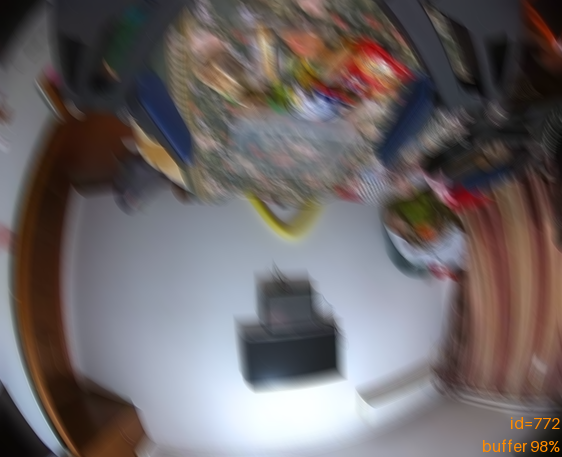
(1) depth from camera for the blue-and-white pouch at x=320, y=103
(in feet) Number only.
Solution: 1.1
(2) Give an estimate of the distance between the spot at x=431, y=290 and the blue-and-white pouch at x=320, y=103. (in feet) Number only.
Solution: 7.2
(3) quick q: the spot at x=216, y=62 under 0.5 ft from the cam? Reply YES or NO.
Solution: NO
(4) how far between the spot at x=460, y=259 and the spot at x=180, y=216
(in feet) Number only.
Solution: 7.9
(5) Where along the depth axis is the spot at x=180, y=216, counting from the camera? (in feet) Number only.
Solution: 5.2
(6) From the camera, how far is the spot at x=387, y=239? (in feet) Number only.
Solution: 5.7
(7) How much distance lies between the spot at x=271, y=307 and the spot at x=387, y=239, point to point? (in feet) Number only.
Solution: 3.7
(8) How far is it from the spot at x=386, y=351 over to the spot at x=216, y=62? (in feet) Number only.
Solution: 6.9
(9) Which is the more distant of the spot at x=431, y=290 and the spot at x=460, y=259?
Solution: spot at x=431, y=290
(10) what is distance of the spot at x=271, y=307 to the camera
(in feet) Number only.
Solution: 4.7
